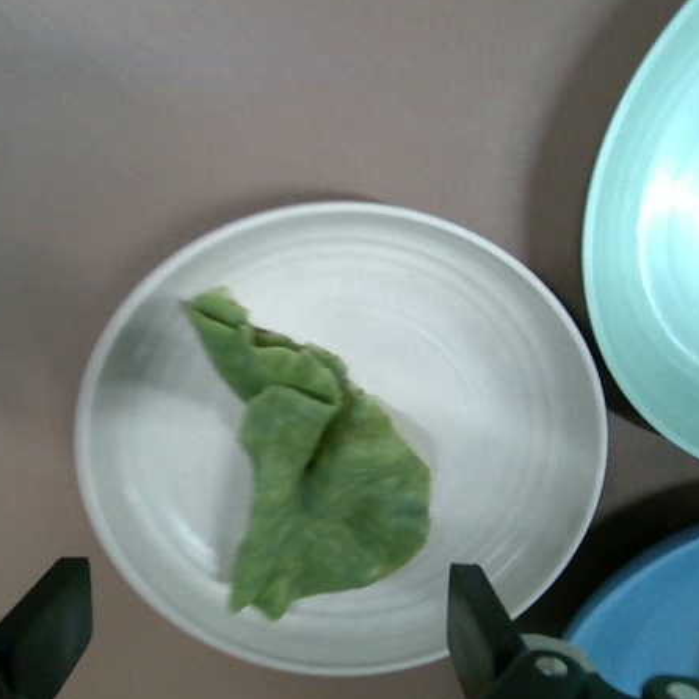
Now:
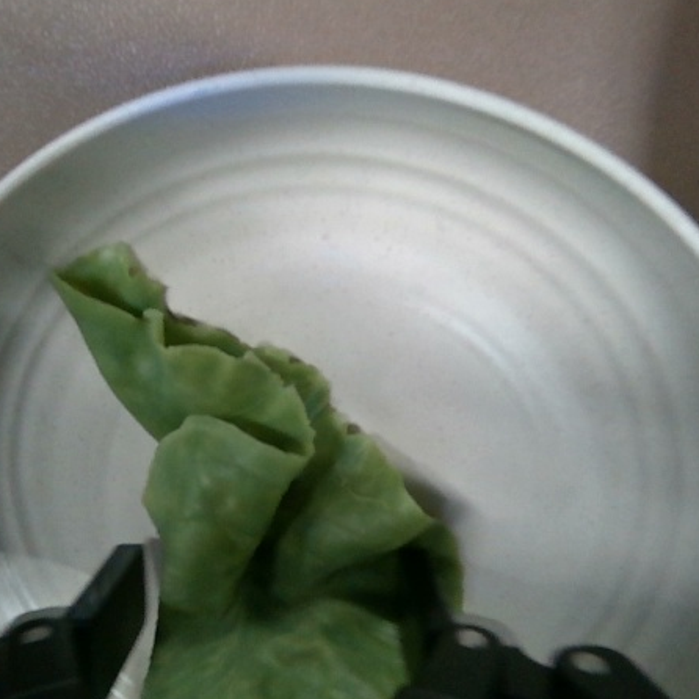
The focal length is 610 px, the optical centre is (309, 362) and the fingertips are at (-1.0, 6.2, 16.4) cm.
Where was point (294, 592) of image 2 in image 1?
[327, 490]
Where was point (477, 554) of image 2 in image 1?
[436, 465]
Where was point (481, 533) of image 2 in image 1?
[439, 452]
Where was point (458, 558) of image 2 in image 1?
[426, 468]
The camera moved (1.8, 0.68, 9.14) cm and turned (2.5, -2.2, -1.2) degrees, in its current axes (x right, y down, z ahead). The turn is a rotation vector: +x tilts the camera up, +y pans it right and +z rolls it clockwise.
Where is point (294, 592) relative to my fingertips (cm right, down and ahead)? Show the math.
In image 1: (327, 490)
Lens distortion: small
Corrected for the turn = (327, 490) rotated by (-2.5, 2.2, 1.2) degrees = (348, 519)
Disparity in y = 519 − 592 = -73 px
Pixels from centre = 519 − 362 = 157 px
Depth = (focal length × move down − pixels from centre × move ahead) ÷ disparity = (610 × 0.68 − 157 × 9.14) ÷ (-73) = (414.8 − 1434.98) ÷ (-73) = -1020.18 ÷ (-73) = 14.0 cm
Right of the camera = (x − centre x) × depth ÷ focal length = (294 − 309) × 14.0 ÷ 610 = -0.3 cm
Down from the camera = (y − centre y) × depth ÷ focal length = (592 − 362) × 14.0 ÷ 610 = 5.3 cm
Offset = (right, down, depth) − fingertips = (-0.3, 5.3, 14.0) − (-1.0, 6.2, 16.4) = (0.7, -0.9, -2.4) cm
Between the fingers? maybe
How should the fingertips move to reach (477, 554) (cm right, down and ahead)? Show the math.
In image 1: (436, 465)
Lens distortion: small
Corrected for the turn = (436, 465) rotated by (-2.5, 2.2, 1.2) degrees = (459, 497)
Disparity in y = 497 − 554 = -57 px
Pixels from centre = 497 − 362 = 135 px
Depth = (focal length × move down − pixels from centre × move ahead) ÷ disparity = (610 × 0.68 − 135 × 9.14) ÷ (-57) = (414.8 − 1233.9) ÷ (-57) = -819.1 ÷ (-57) = 14.4 cm
Right of the camera = (x − centre x) × depth ÷ focal length = (477 − 309) × 14.4 ÷ 610 = 4.0 cm
Down from the camera = (y − centre y) × depth ÷ focal length = (554 − 362) × 14.4 ÷ 610 = 4.5 cm
Offset = (right, down, depth) − fingertips = (4.0, 4.5, 14.4) − (-1.0, 6.2, 16.4) = (5.0, -1.7, -2.0) cm
Between the fingers? no
